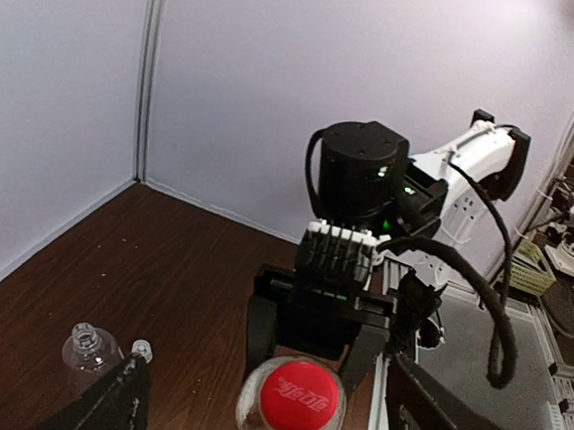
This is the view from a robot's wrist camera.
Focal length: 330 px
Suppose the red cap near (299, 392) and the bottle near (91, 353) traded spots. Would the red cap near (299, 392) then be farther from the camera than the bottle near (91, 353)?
yes

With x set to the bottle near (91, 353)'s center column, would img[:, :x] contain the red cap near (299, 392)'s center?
no

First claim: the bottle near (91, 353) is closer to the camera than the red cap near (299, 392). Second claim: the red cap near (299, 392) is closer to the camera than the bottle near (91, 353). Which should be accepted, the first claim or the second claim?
the second claim

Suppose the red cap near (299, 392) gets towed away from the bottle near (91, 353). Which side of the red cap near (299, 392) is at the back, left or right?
left

